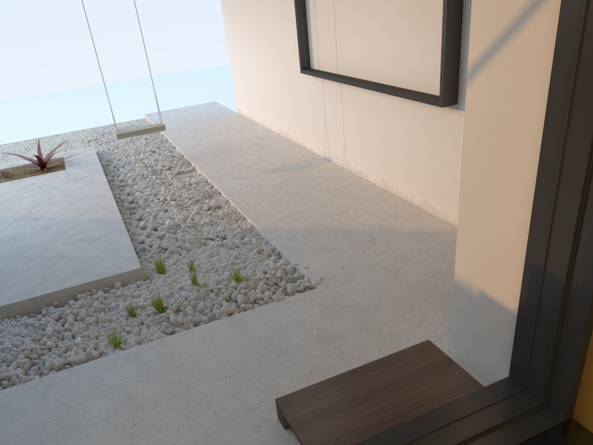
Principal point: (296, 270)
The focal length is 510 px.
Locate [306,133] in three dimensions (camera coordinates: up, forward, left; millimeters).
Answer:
(1343, 5002, -99)

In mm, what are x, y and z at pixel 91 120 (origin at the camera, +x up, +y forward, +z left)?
(3197, 10899, 4376)

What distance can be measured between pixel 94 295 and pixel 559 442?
2469mm

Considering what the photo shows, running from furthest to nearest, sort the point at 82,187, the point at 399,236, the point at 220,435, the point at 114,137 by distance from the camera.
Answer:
the point at 114,137 > the point at 82,187 > the point at 399,236 > the point at 220,435

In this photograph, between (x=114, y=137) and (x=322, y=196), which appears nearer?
(x=322, y=196)

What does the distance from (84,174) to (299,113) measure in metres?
2.15

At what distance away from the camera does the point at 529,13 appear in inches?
55.1

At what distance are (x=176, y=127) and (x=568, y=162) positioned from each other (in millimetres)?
5785

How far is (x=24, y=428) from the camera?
2.07 m

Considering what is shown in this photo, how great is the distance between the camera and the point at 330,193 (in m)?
3.98

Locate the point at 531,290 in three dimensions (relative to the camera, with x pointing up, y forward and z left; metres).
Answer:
(-0.06, 1.63, -0.75)

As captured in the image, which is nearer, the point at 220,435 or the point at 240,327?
the point at 220,435

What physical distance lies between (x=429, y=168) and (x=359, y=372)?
1.83 metres

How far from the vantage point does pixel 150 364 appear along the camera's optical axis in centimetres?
235

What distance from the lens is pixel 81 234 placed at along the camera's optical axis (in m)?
3.60

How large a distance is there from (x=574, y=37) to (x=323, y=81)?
332 centimetres

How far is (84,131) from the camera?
23.2ft

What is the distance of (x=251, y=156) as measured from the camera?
5073 millimetres

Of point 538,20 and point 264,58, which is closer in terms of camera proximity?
point 538,20

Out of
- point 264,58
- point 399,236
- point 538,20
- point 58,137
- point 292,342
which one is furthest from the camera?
point 58,137

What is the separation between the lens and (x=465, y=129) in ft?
5.76

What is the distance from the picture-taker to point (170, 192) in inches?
175

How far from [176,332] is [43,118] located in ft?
36.4
